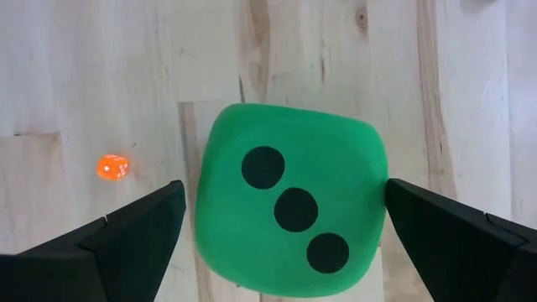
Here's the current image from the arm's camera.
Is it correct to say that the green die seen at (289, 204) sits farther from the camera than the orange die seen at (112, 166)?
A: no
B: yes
A
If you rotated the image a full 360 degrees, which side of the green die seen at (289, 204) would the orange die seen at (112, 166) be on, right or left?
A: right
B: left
B
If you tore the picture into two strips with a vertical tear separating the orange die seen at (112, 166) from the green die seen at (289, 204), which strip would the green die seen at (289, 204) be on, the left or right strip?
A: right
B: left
A
